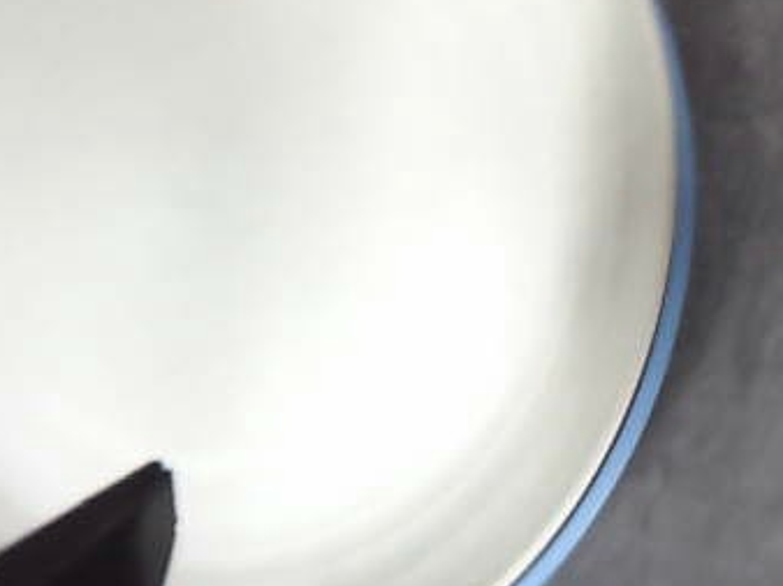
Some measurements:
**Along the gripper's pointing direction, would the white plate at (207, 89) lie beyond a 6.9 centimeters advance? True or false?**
True

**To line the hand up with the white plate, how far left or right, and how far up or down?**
Jog 6.3 centimeters left and 1.9 centimeters up.

